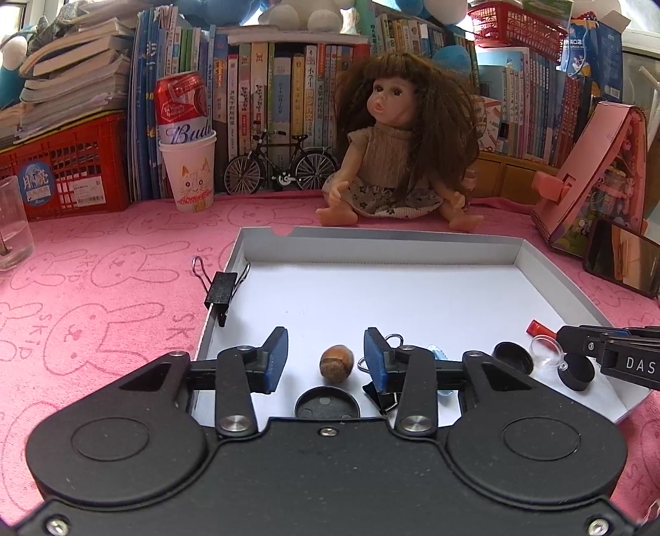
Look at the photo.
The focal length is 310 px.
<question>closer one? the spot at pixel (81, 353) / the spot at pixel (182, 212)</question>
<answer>the spot at pixel (81, 353)</answer>
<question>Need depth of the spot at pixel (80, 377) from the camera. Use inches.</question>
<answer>~5.6 inches</answer>
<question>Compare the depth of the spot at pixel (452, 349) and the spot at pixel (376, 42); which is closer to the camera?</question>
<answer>the spot at pixel (452, 349)</answer>
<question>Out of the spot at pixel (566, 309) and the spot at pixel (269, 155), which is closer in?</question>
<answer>the spot at pixel (566, 309)</answer>
